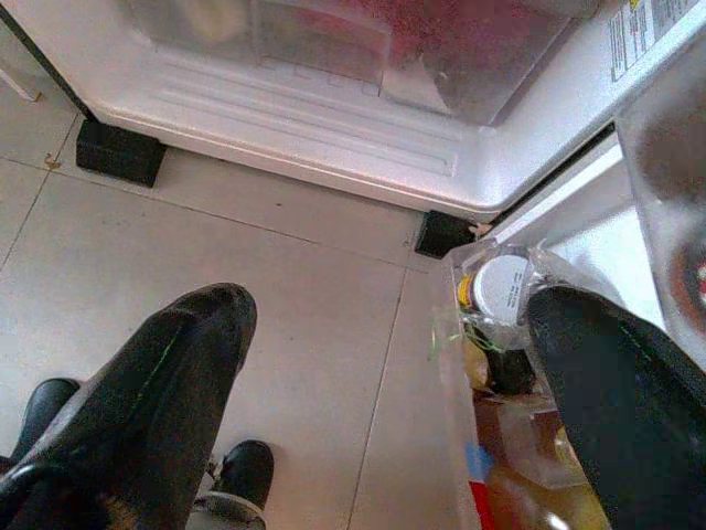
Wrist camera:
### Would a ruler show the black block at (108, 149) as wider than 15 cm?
No

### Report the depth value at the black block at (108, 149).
64.8 cm

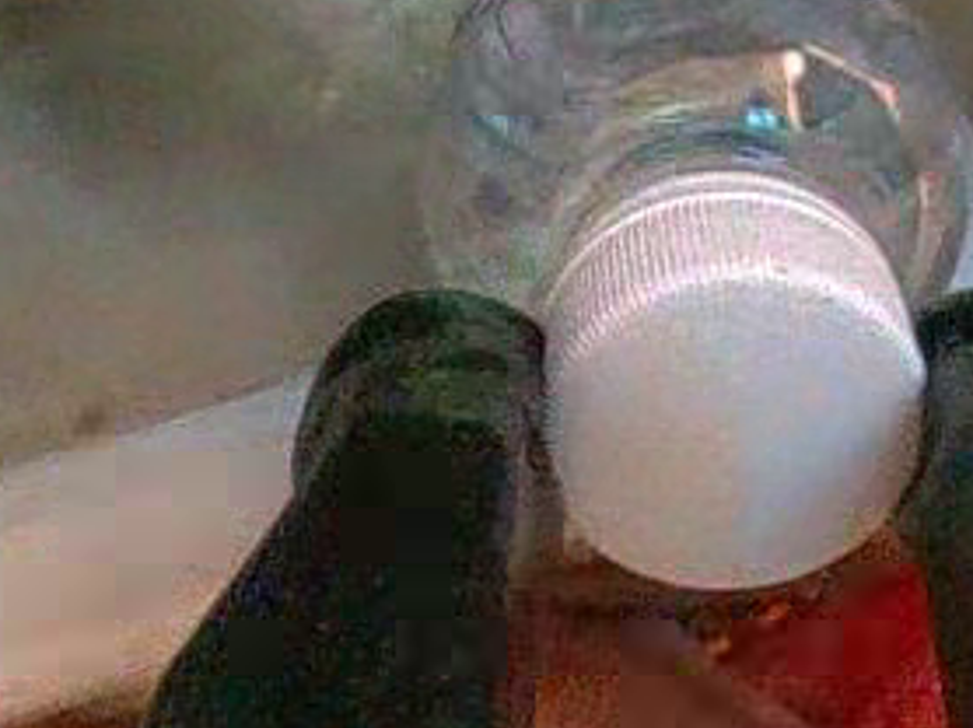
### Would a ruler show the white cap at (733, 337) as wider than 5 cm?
No

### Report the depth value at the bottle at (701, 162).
10.5 cm

